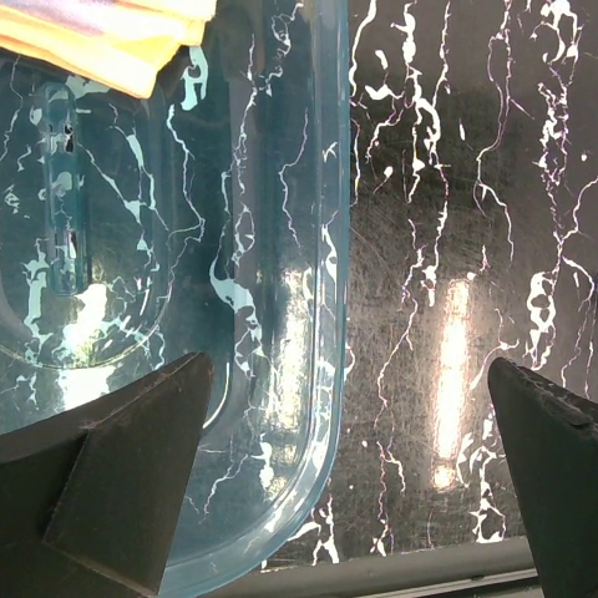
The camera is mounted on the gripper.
> so is the orange-pink towel seen at x=94, y=31 left of the tool tip or what
Return a boolean.
True
> Figure out the distance from the fingertips to the teal tray seen at x=310, y=249. Measure in inches. Roughly is fine.
6
> What's the approach distance from the fingertips to the orange-pink towel seen at x=94, y=31 (inches)? Roughly is fine.
6
